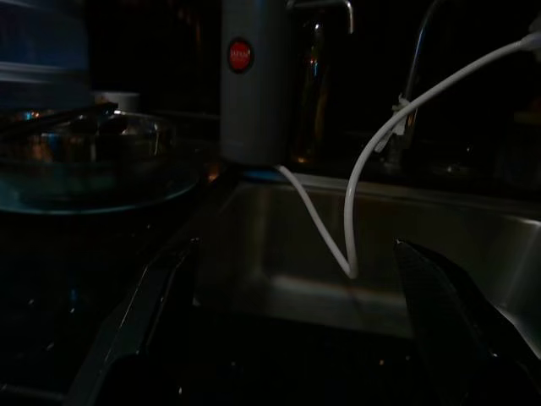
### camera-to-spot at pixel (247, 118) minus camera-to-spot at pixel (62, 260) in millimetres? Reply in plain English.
Behind the spot at pixel (62, 260), at a greater camera distance, sits the spot at pixel (247, 118), by 290 mm.

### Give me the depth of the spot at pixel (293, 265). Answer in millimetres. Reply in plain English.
The camera's distance to the spot at pixel (293, 265) comes out to 598 mm.

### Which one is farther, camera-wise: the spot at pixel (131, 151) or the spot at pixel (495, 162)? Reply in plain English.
Looking at the spot at pixel (131, 151) and the spot at pixel (495, 162), the one further back is the spot at pixel (495, 162).

